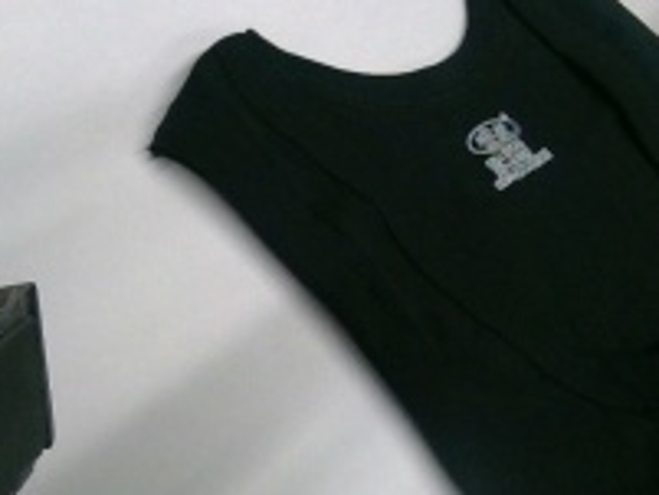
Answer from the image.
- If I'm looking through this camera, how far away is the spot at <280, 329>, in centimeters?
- Roughly 19 cm
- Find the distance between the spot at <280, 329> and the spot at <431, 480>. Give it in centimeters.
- Roughly 6 cm
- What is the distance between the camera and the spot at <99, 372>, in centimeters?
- Roughly 17 cm
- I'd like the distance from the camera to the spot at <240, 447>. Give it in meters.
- Roughly 0.17 m
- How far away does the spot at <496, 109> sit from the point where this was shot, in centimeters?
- Roughly 25 cm
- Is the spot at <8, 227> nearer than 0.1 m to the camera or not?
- No
